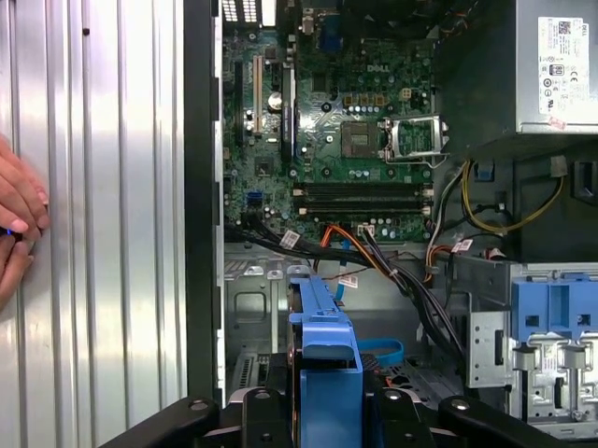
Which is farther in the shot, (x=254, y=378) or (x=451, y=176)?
(x=451, y=176)

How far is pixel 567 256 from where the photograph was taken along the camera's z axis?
1.175ft

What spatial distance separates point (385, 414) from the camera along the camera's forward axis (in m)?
0.098

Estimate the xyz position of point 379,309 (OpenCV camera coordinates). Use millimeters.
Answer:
(101, 98, 455)

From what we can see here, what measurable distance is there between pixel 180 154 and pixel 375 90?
0.239m

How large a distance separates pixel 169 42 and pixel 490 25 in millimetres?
342

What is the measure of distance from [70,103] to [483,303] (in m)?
0.491

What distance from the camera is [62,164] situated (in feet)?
1.400

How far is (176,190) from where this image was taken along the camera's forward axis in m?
0.433

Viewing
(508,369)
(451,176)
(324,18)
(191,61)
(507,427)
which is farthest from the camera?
(451,176)

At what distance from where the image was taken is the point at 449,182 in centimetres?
43.1

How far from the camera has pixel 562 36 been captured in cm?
29.7

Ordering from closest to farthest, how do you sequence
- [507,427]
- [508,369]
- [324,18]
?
[507,427]
[508,369]
[324,18]

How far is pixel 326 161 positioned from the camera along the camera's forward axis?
0.429m

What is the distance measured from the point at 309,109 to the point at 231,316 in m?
0.259

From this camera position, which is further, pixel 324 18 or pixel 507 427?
pixel 324 18

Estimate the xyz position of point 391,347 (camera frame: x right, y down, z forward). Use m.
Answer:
(0.081, 0.102, 0.317)

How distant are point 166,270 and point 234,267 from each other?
0.126 metres

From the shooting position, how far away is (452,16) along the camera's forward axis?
0.368m

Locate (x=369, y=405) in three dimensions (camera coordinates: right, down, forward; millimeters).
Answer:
(22, 55, 115)

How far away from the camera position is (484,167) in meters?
0.449

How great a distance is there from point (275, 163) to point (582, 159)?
0.982 feet

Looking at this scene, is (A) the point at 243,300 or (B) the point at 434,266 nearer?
(B) the point at 434,266
